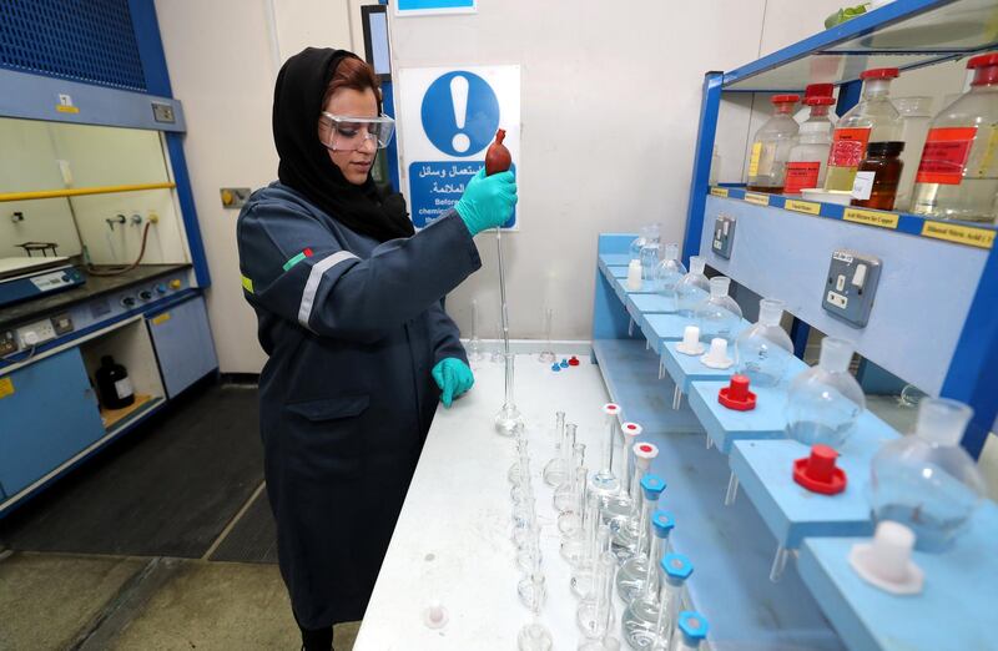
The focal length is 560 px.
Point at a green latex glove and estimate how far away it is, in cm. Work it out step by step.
Location: (487, 201)
Edges: (467, 226), (512, 172)
Apparent size = sqrt((512 - 467)^2 + (226 - 172)^2) = 70 px
Actual size: about 13.1 cm
Depth = focal length * actual size / apparent size = 560 * 13.1 / 70 = 104.8 cm
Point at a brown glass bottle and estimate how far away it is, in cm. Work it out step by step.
Location: (881, 175)
Edges: (876, 207), (887, 141)
Apparent size = sqrt((887 - 876)^2 + (207 - 141)^2) = 67 px
Actual size: about 10.5 cm
Depth = focal length * actual size / apparent size = 560 * 10.5 / 67 = 87.8 cm
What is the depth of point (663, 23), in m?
1.446
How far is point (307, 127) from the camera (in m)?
1.072
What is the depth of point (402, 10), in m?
1.476
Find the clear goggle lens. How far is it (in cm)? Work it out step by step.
Location: (356, 131)
Edges: (321, 132), (394, 130)
Apparent size = sqrt((394 - 321)^2 + (132 - 130)^2) = 73 px
Actual size: about 14.4 cm
Depth = focal length * actual size / apparent size = 560 * 14.4 / 73 = 110.5 cm
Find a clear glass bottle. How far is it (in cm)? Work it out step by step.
Location: (928, 477)
Edges: (916, 548), (942, 398)
Apparent size = sqrt((942 - 916)^2 + (548 - 398)^2) = 152 px
Actual size: about 15.2 cm
Depth = focal length * actual size / apparent size = 560 * 15.2 / 152 = 56.0 cm
